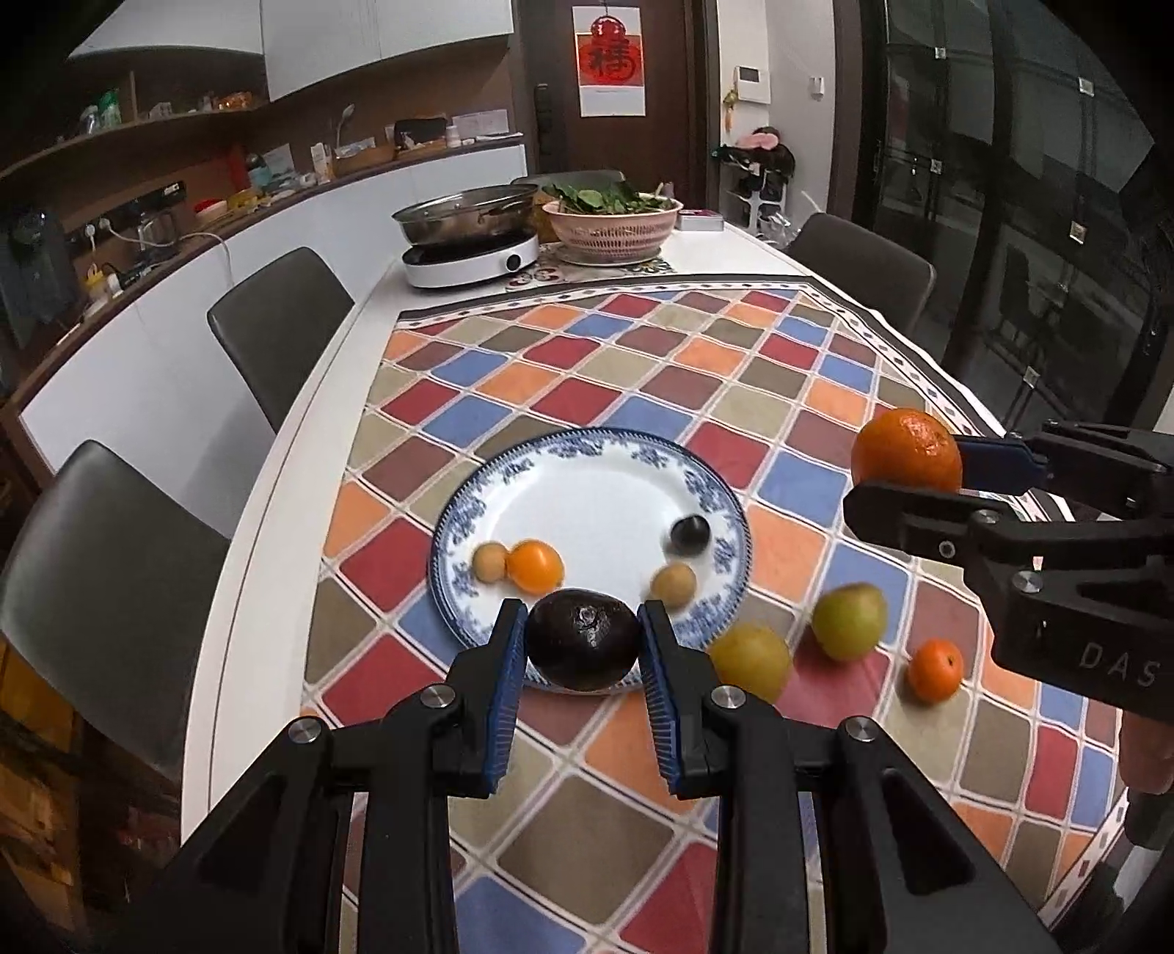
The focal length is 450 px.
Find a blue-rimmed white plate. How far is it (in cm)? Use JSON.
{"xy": [601, 494], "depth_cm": 34.0}
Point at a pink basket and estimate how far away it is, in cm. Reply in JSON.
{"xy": [605, 236], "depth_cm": 64.2}
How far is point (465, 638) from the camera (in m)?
0.254
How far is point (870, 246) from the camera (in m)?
0.628
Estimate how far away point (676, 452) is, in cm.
35.2
